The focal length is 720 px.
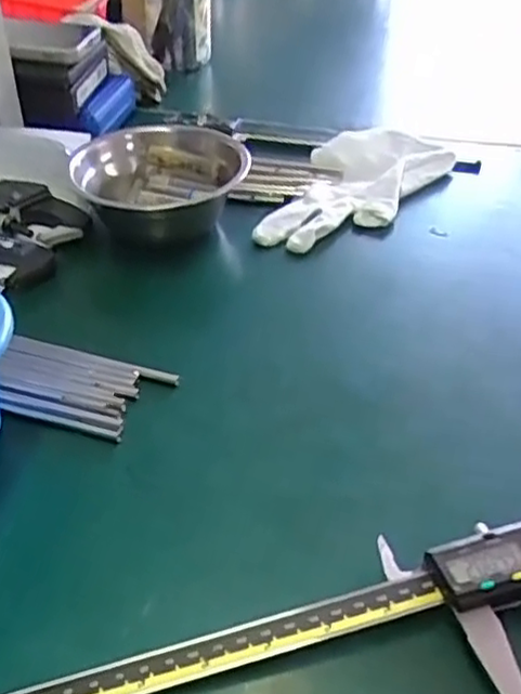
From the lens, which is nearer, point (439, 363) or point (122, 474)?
point (122, 474)

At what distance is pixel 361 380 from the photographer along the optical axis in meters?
0.41

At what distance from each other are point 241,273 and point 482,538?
25.7cm

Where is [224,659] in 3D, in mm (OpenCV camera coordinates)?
(-14, 122, 268)

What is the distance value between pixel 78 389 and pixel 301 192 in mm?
253

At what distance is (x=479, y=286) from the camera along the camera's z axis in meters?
0.48

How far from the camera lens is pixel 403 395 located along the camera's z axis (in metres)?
0.41

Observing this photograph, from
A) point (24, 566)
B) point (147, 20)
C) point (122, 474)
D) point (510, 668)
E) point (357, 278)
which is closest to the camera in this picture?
point (510, 668)

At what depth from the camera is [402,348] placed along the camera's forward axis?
43.9 cm

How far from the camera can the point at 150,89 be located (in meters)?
0.69

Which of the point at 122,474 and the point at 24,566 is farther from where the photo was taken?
the point at 122,474

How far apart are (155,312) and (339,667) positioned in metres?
0.27

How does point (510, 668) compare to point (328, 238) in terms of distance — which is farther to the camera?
point (328, 238)

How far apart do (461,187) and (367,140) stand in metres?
0.08

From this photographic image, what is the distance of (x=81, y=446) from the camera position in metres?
0.37

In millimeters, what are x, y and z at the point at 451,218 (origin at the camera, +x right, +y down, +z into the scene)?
(136, -91, 545)

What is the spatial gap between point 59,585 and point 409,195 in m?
0.40

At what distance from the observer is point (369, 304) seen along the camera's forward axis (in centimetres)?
46.5

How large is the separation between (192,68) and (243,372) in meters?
0.46

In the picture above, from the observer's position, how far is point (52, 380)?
0.39m

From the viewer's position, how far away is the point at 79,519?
329 millimetres

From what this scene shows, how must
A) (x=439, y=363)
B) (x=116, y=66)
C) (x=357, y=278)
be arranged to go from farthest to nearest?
(x=116, y=66), (x=357, y=278), (x=439, y=363)

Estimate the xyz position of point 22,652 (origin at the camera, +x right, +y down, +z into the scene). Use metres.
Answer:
(-0.098, 0.126, 0.279)
